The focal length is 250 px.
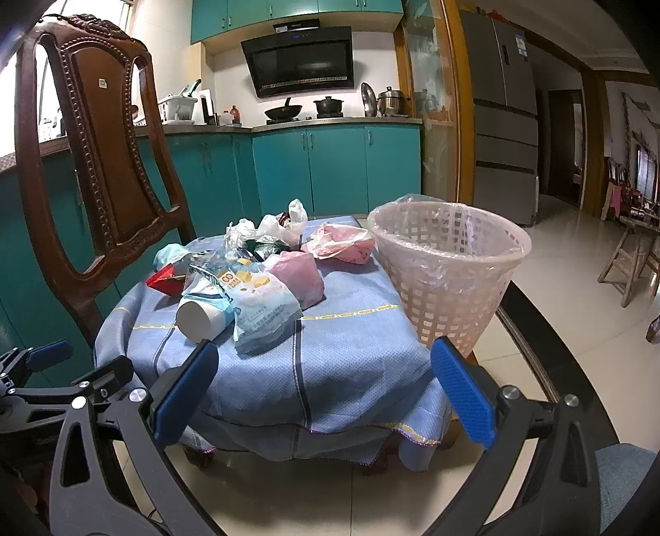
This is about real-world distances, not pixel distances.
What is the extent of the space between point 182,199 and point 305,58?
1.93 meters

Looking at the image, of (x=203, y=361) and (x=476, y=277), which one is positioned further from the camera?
(x=476, y=277)

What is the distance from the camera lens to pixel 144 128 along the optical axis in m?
0.60

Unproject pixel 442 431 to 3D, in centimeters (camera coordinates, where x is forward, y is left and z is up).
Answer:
(19.4, -11.5, -16.2)

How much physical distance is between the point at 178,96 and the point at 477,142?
1.88 meters

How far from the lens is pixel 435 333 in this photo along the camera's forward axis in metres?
0.36

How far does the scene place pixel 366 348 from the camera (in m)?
0.23

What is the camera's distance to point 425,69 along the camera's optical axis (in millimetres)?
1315

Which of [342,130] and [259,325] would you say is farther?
[342,130]

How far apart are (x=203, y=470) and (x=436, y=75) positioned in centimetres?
213.2

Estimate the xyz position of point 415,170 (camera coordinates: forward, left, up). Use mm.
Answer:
(1748, -676, 738)

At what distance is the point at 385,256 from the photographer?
1.182 feet

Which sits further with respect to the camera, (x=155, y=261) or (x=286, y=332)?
(x=155, y=261)

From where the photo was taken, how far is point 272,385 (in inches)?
8.46

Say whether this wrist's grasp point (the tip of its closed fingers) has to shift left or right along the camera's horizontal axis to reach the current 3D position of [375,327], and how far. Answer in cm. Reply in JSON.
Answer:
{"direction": "right", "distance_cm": 4.9}

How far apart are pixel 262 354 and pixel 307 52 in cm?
228.2

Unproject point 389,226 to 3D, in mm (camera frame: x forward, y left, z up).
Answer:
(468, -119, 79)

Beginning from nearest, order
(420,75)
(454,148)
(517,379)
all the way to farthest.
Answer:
(517,379) < (454,148) < (420,75)

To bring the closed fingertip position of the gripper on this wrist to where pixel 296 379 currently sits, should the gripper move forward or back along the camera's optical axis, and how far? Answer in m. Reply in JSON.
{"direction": "forward", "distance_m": 0.087}

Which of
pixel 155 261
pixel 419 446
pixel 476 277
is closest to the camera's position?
pixel 419 446

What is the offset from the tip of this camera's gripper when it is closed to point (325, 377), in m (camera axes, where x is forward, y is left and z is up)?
(0.087, 0.002, -0.063)

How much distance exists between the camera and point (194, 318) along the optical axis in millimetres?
238

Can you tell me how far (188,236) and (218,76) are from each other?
7.662 feet

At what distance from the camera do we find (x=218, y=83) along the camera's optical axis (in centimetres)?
184.9

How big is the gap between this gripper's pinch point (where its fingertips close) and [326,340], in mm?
119

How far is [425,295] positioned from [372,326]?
0.409 feet

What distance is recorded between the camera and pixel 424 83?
1409 mm
